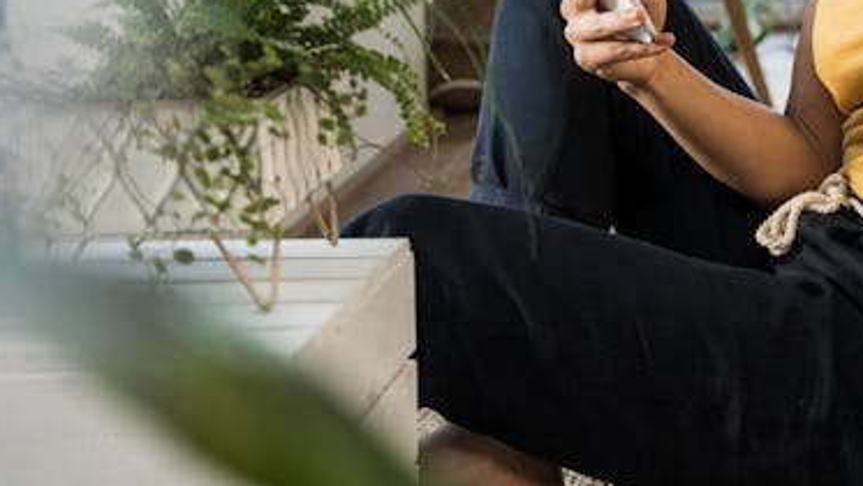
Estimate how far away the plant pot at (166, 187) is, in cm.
149.7
